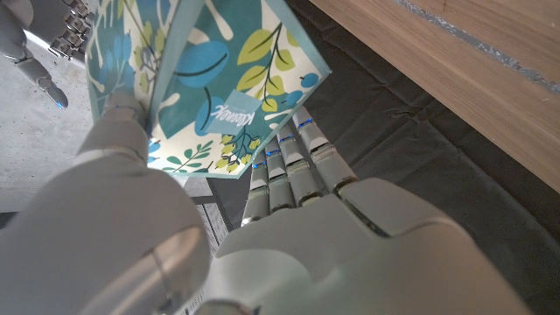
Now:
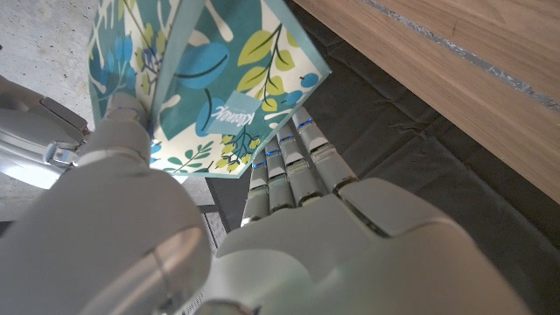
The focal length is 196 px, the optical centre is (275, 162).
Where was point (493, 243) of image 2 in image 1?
[482, 223]
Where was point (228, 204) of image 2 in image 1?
[225, 193]
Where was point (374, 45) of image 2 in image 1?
[368, 27]
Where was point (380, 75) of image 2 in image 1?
[374, 59]
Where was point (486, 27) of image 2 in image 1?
[475, 0]
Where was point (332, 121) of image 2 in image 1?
[327, 107]
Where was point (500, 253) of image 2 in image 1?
[488, 232]
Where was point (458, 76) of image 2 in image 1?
[449, 55]
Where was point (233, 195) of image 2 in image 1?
[229, 184]
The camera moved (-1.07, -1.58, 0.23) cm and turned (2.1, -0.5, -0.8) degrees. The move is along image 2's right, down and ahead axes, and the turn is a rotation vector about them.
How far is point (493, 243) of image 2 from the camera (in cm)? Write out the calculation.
Match in image 1: (482, 223)
Lens distortion: small, but non-square pixels can throw off triangulation
Depth by eye ≈ 42.4 cm
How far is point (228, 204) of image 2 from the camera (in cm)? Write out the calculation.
Match in image 1: (225, 193)
Lens distortion: small
Without the rotation = (225, 193) rotated by (-2.1, 0.5, 0.8) degrees = (226, 200)
Disparity in y = 200 - 204 = -4 px, too small to triangulate
Depth by eye ≈ 89.1 cm
